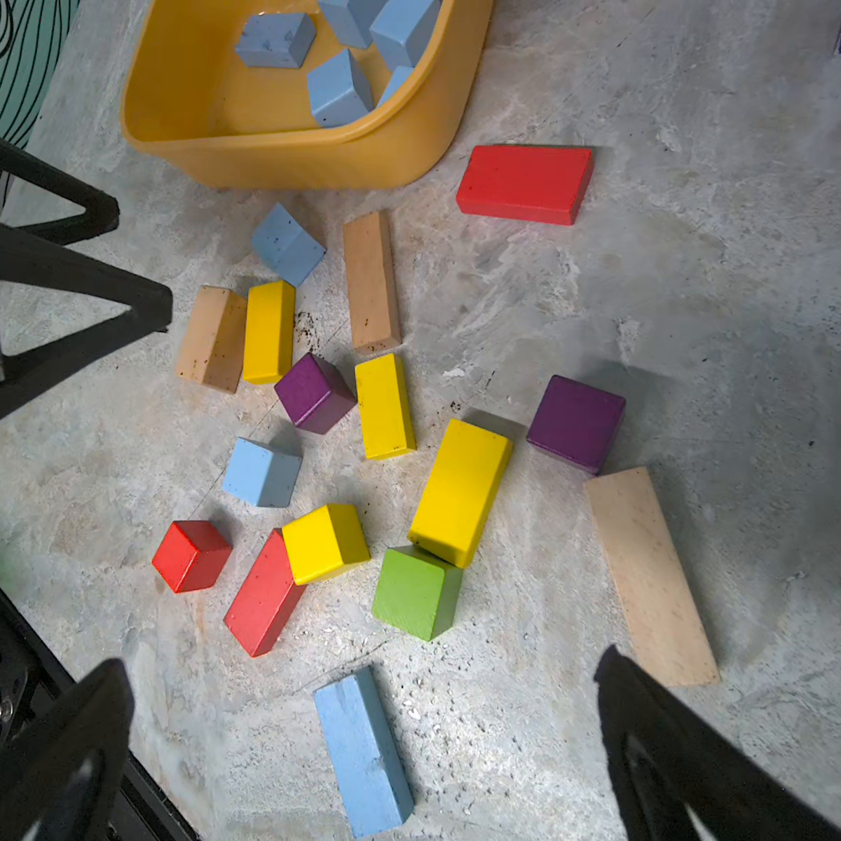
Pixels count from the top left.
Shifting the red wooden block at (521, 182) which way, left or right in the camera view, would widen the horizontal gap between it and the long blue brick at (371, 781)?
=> right
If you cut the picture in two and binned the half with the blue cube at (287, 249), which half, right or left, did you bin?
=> left
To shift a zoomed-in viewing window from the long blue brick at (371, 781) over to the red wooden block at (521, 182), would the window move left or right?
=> right
